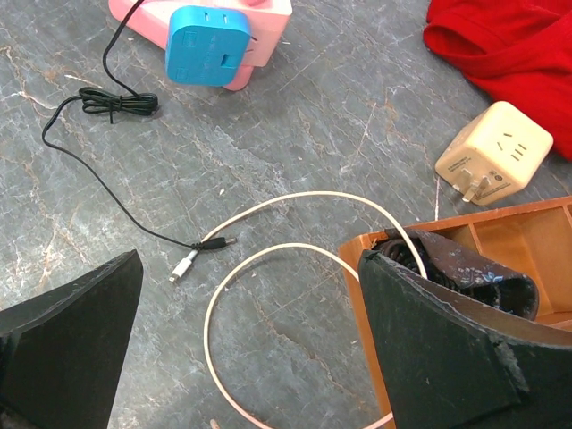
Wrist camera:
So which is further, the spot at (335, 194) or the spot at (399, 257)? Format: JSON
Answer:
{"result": "spot at (335, 194)"}
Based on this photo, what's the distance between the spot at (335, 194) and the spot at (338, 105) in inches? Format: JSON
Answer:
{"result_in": 3.7}
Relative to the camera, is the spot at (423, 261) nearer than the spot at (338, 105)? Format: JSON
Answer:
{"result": true}
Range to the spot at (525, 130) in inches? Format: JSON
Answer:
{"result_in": 12.6}
